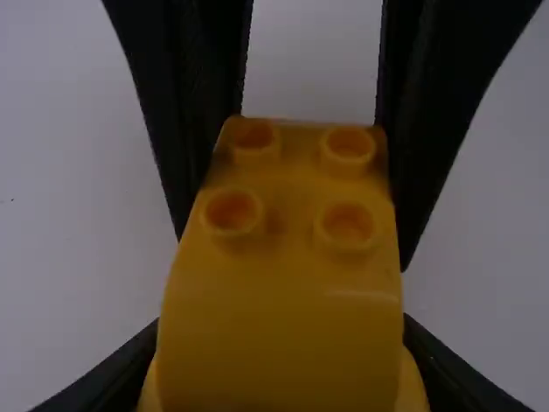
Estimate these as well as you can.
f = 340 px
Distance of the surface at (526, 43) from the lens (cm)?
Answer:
20.5 cm
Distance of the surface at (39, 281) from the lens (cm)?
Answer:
11.3 cm
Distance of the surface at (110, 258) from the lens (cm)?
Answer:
11.8 cm
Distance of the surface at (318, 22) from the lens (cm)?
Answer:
21.8 cm
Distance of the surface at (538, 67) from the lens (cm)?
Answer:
18.9 cm
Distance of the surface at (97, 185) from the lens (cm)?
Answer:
13.7 cm
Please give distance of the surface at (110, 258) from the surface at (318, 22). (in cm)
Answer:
18.9 cm
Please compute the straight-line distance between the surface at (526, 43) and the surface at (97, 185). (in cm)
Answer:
25.2 cm
